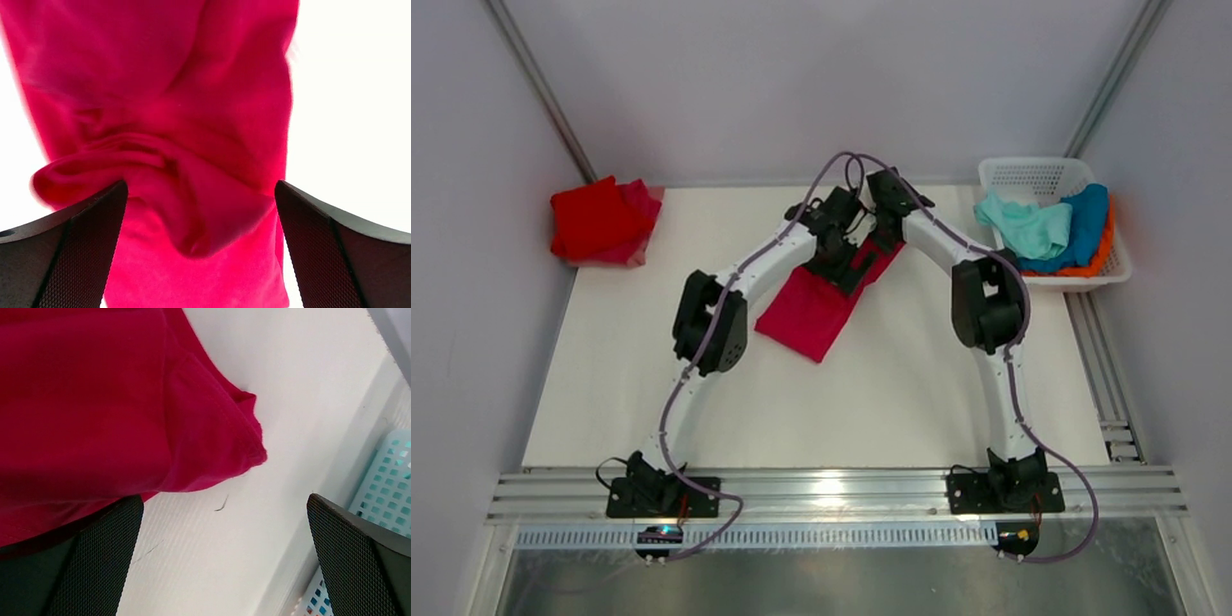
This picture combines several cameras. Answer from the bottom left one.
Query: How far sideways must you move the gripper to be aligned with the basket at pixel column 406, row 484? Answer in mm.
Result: Right by 168 mm.
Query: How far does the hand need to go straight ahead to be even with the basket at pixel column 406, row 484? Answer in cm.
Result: 6.9 cm.
